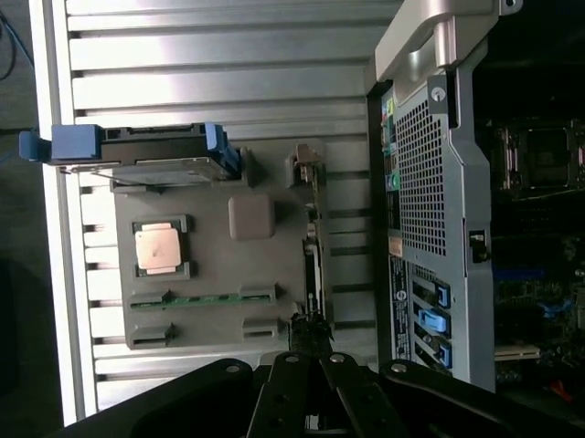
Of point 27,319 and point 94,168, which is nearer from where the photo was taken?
point 94,168

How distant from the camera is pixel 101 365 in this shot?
380 mm

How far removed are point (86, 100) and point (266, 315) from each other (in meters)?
0.291

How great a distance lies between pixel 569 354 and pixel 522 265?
11.0cm

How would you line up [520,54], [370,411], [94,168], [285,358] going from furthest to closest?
[520,54], [94,168], [285,358], [370,411]

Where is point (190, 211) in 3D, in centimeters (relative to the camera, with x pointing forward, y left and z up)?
(36.9, 10.4, 1.2)

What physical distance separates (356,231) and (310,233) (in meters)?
0.092

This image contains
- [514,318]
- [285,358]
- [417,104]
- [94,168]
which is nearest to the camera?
[285,358]

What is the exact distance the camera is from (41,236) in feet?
3.919

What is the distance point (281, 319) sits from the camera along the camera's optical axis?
0.376m

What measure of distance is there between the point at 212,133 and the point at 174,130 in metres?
0.028

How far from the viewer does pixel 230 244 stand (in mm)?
371

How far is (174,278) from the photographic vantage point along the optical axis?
358 millimetres

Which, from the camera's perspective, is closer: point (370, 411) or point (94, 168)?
point (370, 411)

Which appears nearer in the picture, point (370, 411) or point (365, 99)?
point (370, 411)

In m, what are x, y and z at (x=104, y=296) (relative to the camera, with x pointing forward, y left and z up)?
(0.376, 0.197, -0.077)

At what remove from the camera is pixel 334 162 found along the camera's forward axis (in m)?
0.378

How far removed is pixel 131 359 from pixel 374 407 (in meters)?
0.368

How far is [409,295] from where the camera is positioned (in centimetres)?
36.6

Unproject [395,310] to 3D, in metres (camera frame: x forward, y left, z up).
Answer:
(0.369, -0.106, -0.090)

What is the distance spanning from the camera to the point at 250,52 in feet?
1.219

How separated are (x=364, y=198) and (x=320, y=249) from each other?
10.8cm

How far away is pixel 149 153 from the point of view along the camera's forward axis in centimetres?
21.9
